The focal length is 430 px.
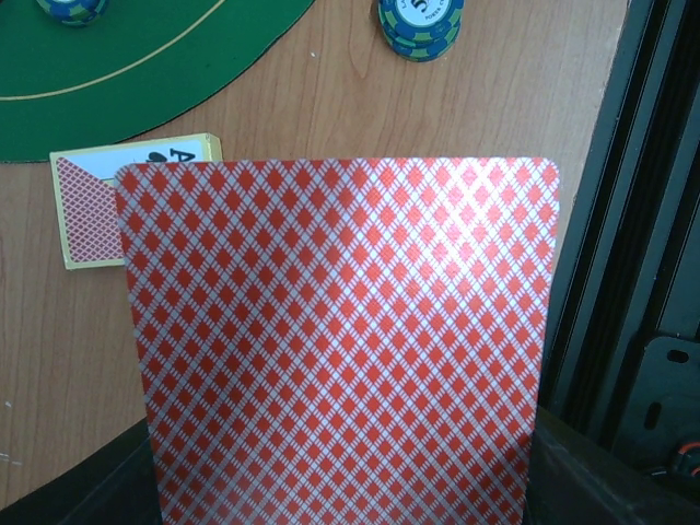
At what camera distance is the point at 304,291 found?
2.49 inches

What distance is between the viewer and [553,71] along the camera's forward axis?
8.65 inches

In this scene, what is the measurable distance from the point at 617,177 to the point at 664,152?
0.025 metres

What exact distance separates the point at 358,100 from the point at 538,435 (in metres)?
0.200

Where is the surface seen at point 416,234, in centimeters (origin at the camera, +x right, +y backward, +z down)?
(1.0, -6.2, -0.4)

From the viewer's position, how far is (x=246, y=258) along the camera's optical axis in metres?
0.062

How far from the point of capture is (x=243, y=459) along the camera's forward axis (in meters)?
0.069

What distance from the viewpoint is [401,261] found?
0.063 m

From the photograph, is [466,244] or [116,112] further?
[116,112]

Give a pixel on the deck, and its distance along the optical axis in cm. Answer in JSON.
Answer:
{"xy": [88, 213], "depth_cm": 23.1}

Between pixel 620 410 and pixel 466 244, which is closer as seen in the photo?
pixel 466 244

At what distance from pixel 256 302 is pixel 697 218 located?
25.5cm

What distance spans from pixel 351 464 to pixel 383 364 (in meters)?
0.018

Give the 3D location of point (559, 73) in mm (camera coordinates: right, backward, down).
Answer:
(111, -220, -99)

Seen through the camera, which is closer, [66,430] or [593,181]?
[593,181]

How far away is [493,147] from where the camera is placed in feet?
0.745

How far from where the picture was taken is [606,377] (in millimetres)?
240

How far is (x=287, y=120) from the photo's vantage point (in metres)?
0.235
